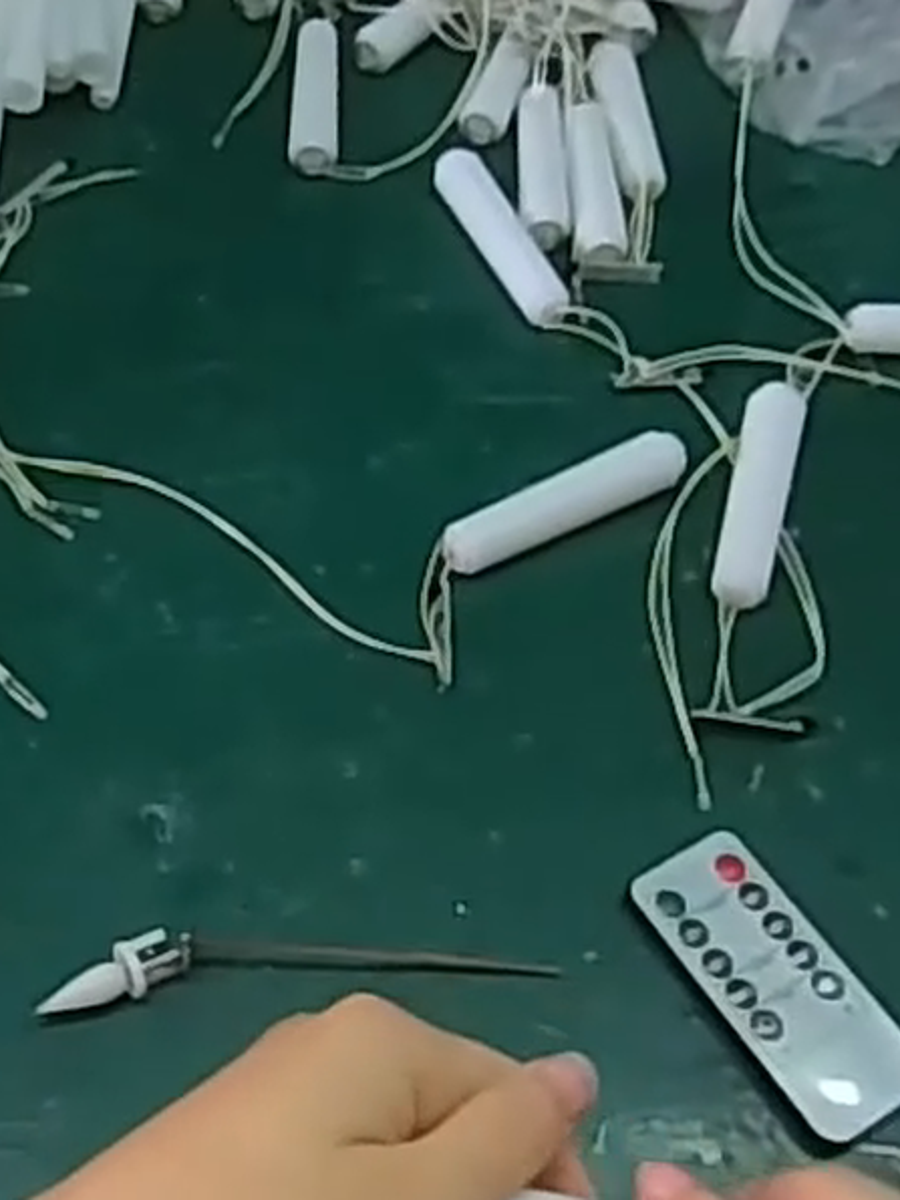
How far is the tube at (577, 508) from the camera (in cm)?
48.6
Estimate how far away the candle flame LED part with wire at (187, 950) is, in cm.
39.5
